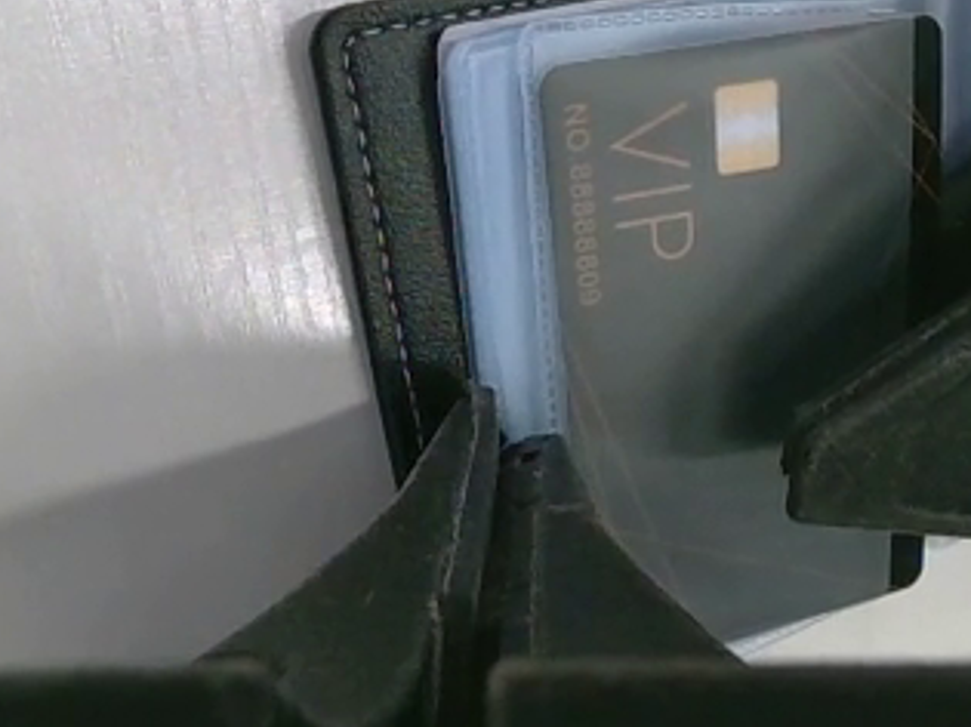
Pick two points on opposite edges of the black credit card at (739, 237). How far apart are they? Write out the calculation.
Actual span ≈ 7.2 cm
Endpoints: (739, 41), (739, 562)
Apparent span = 562 − 41 = 521 px
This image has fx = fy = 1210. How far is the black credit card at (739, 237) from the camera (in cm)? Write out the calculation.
Depth = focal length × actual span ÷ apparent span = 1210 × 7.2 ÷ 521 = 16.7 cm
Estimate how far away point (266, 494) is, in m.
0.141
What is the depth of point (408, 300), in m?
0.141
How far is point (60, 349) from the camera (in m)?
0.125
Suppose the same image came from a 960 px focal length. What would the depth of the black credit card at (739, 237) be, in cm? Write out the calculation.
Depth = focal length × actual span ÷ apparent span = 960 × 7.2 ÷ 521 = 13.3 cm
